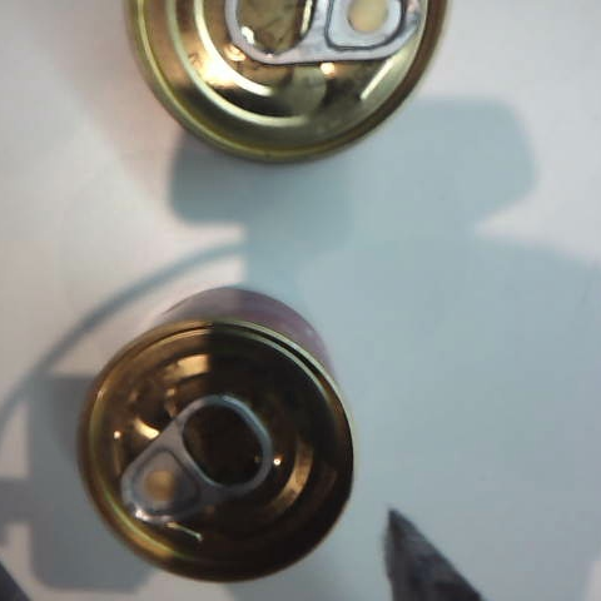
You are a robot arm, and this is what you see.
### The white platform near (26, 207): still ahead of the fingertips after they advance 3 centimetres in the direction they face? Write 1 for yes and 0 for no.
1

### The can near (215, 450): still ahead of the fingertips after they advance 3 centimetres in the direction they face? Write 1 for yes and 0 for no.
0

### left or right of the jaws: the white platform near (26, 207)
left

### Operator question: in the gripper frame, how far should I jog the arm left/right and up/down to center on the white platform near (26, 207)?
left 4.6 centimetres / up 2.6 centimetres

